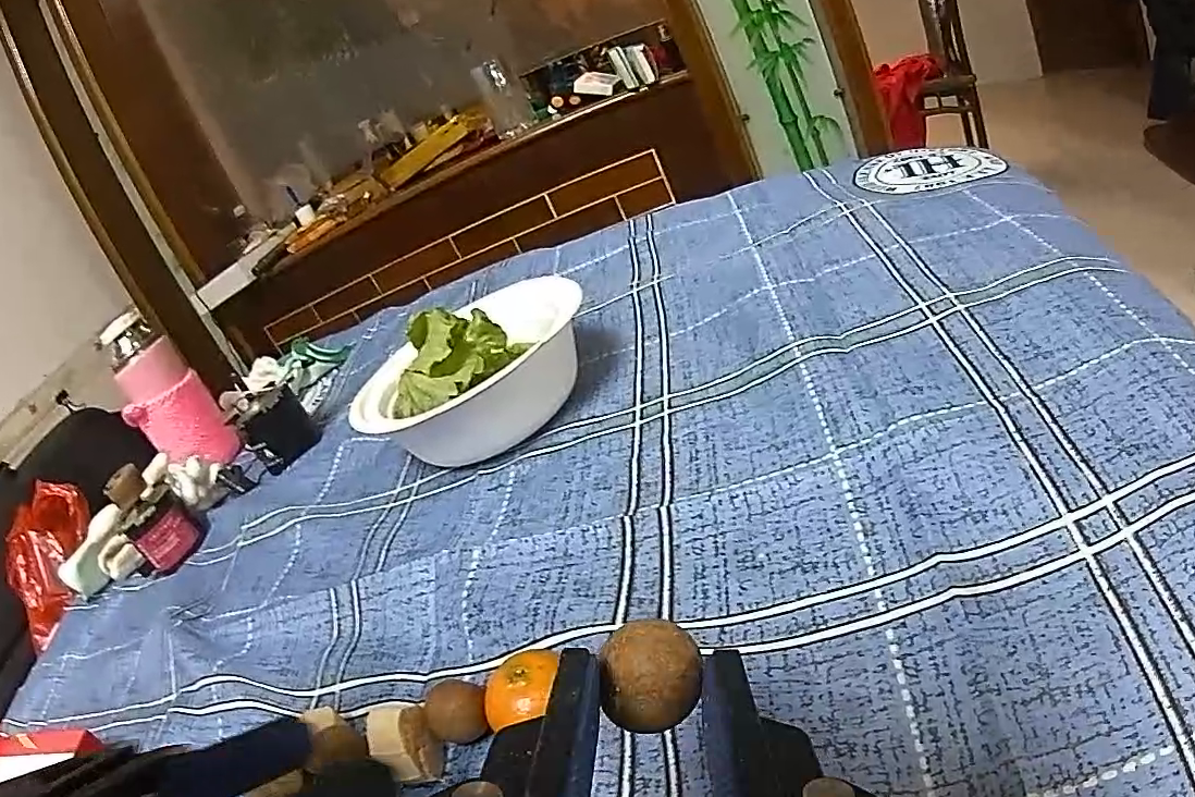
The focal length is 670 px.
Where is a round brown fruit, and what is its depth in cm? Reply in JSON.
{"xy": [648, 659], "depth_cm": 12.0}
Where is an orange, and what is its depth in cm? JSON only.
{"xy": [520, 683], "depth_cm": 19.9}
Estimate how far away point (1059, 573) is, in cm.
17.6
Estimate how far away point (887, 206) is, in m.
0.412
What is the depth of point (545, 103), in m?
1.070
